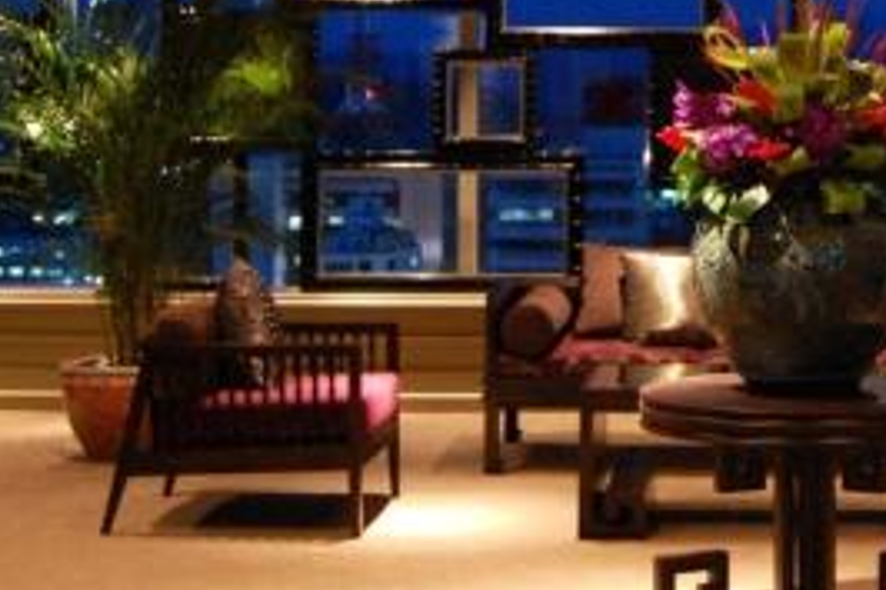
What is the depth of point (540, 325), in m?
8.586
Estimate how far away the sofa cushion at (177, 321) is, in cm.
730.9
